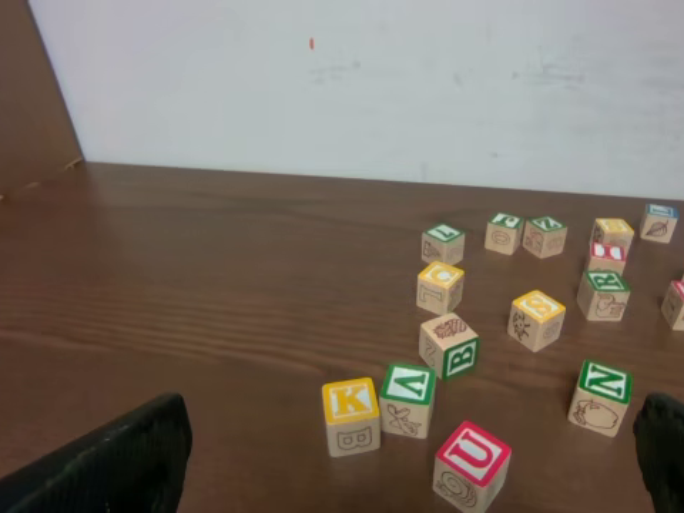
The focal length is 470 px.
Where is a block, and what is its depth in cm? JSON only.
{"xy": [473, 455], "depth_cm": 23.9}
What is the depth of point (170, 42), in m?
0.566
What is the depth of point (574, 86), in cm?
54.2
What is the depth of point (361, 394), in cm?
27.2
